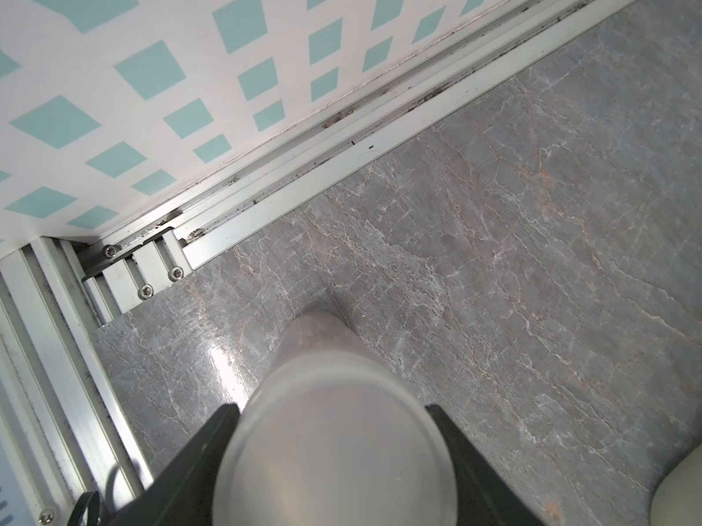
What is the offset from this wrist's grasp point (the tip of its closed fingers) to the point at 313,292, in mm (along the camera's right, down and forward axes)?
(-25, -25, 148)

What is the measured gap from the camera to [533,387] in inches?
10.17

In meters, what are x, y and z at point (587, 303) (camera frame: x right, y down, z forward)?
(0.199, 0.032, 0.269)

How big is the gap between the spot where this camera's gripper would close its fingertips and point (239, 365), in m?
0.163

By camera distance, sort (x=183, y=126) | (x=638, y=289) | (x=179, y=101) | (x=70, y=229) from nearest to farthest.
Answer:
(x=179, y=101) < (x=183, y=126) < (x=70, y=229) < (x=638, y=289)

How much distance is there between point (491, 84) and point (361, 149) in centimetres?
13.2

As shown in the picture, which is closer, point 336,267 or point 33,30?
point 33,30

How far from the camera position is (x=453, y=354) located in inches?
9.97

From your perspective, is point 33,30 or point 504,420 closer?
point 33,30

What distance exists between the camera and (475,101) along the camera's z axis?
0.275m

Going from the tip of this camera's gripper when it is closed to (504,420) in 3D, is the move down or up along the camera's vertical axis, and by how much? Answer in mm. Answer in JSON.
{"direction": "down", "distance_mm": 72}

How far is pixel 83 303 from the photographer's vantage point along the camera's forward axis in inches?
9.07

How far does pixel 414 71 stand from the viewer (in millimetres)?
296

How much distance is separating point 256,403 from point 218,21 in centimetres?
19.2

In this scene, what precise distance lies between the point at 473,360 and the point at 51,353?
1.123 ft

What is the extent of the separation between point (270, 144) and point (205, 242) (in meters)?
0.107

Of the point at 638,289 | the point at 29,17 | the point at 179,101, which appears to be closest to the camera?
the point at 29,17

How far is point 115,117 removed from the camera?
0.558ft

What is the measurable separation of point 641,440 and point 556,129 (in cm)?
25.5

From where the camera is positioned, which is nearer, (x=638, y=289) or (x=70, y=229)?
(x=70, y=229)

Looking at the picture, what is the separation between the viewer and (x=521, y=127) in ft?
0.907

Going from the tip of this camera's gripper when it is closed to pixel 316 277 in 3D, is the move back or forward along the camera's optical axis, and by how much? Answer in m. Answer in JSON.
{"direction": "forward", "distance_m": 0.149}

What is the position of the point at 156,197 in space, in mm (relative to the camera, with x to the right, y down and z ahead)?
(-183, -57, 260)

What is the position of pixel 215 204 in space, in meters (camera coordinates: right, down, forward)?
(-0.126, -0.051, 0.261)

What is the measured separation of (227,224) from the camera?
0.253 meters

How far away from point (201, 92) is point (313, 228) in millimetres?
123

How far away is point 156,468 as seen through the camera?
221mm
